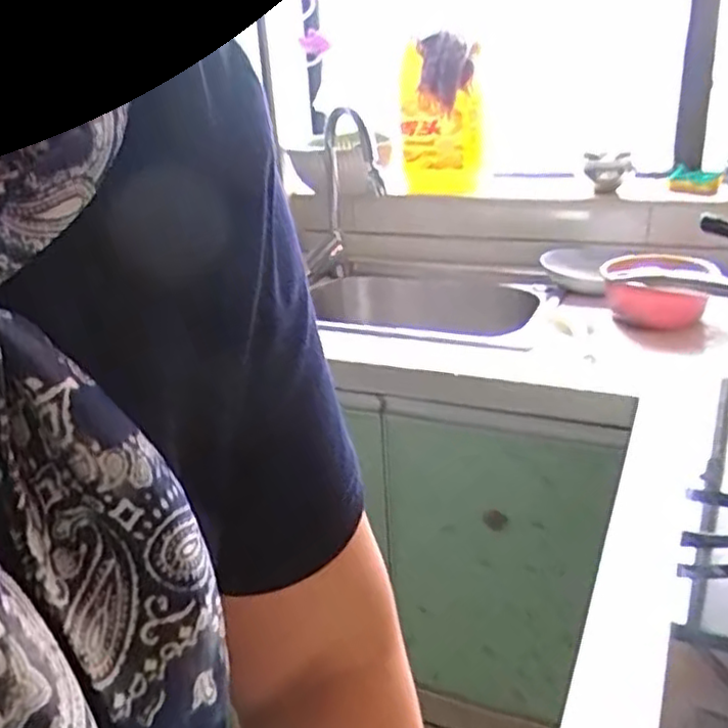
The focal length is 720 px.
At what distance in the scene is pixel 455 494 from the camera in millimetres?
1117

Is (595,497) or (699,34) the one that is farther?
(699,34)

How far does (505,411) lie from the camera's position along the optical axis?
3.452 ft

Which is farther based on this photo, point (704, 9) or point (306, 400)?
point (704, 9)

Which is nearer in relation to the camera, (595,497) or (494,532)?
(595,497)

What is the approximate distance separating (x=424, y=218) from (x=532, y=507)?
101.3cm

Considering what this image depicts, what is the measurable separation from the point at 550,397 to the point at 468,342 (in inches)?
8.23

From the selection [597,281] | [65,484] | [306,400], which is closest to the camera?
[65,484]

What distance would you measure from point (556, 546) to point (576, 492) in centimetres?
12.7

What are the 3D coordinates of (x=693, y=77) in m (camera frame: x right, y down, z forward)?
(0.725, -0.631, 1.594)

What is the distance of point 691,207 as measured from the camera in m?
1.406

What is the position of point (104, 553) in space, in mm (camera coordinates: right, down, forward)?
(-59, 43, 165)

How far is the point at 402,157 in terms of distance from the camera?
1622mm

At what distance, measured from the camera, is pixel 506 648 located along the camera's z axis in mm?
1194

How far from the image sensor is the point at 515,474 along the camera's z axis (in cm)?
105.3

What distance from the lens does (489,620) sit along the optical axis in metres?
1.215

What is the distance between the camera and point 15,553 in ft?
0.474

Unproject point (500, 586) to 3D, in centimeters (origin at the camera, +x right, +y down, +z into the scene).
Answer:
(22.4, 36.5, 118.9)

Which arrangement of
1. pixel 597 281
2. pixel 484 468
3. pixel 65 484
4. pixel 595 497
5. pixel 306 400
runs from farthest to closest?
pixel 597 281 > pixel 484 468 > pixel 595 497 > pixel 306 400 > pixel 65 484

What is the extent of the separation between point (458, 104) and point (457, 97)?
0.022m

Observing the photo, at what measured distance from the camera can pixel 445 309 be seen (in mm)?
1612

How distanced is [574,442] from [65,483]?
888mm

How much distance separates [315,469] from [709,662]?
7.078 ft
